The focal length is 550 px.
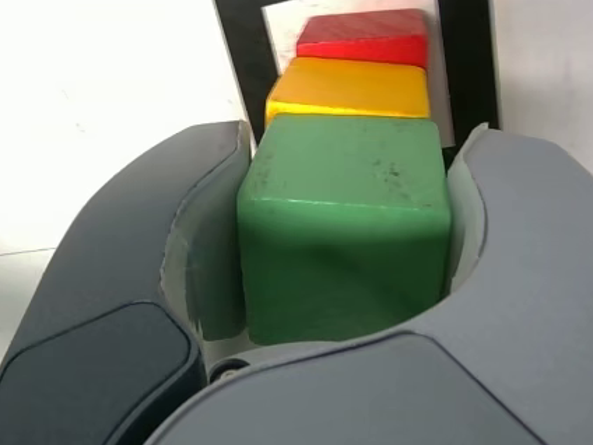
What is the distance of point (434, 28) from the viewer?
0.198 m

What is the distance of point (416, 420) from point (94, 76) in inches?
8.18

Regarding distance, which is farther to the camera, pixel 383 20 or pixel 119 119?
pixel 119 119

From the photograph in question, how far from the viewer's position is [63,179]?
0.824 ft

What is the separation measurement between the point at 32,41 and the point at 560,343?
0.225 metres

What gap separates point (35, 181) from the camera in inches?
9.98

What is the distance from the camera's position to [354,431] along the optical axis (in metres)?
0.056

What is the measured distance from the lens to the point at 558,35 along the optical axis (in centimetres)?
19.6

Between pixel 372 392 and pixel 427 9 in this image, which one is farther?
pixel 427 9

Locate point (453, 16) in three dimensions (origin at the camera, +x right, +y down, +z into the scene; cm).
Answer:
(5.6, -7.4, 19.5)

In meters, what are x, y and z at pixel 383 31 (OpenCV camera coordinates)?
(0.027, -0.060, 0.170)

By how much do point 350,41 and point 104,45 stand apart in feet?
0.359

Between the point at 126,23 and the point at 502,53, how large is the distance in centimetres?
14.4

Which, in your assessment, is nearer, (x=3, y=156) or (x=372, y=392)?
(x=372, y=392)

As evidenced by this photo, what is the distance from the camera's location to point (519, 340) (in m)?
0.064

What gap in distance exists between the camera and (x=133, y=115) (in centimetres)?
22.9

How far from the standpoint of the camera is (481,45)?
200mm

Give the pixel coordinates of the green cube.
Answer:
(346, 221)
